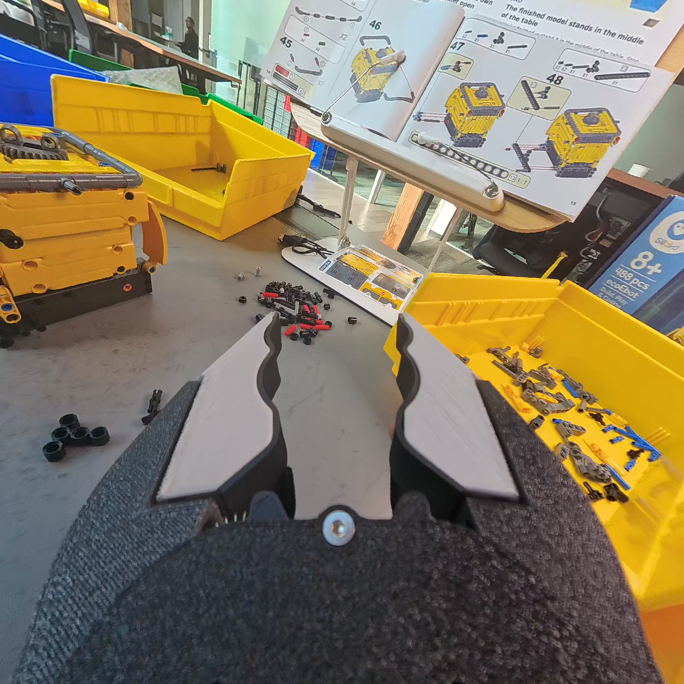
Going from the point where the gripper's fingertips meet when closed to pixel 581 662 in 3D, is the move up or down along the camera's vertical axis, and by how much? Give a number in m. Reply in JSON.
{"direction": "down", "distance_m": 0.057}

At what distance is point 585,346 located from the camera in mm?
364

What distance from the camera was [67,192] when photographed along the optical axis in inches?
6.31

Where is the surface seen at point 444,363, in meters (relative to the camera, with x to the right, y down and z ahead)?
(0.035, 0.008, 0.099)

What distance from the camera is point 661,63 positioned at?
0.238 meters

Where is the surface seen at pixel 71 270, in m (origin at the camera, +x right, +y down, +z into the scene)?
(-0.179, -0.047, 0.189)

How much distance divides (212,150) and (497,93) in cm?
51.3

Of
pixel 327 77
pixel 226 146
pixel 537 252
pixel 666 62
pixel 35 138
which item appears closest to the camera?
pixel 35 138

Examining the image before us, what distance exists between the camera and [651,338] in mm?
316

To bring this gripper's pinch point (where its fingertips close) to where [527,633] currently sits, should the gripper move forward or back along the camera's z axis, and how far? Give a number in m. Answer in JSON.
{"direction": "back", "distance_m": 0.112}

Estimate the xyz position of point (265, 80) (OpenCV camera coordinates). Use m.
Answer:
(-0.088, -0.303, 0.332)

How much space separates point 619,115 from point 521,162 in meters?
0.076

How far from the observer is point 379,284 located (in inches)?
15.71

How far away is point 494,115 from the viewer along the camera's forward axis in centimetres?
27.1

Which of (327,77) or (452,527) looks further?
(327,77)

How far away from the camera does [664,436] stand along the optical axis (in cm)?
31.1

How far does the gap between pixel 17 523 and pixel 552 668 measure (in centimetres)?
19.5

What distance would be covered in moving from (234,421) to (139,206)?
0.643ft

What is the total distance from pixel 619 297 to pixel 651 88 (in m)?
0.228

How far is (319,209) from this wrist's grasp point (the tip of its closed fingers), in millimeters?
542

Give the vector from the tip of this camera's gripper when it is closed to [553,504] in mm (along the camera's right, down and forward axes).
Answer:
(44, 48, -94)

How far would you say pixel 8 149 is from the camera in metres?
0.157

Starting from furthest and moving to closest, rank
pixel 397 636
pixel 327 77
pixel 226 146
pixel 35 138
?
pixel 226 146 → pixel 327 77 → pixel 35 138 → pixel 397 636

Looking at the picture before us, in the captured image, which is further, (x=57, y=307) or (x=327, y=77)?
(x=327, y=77)

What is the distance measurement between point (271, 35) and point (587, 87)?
5.909 metres

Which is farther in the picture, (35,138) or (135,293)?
(135,293)

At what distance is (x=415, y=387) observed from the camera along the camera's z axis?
91 millimetres
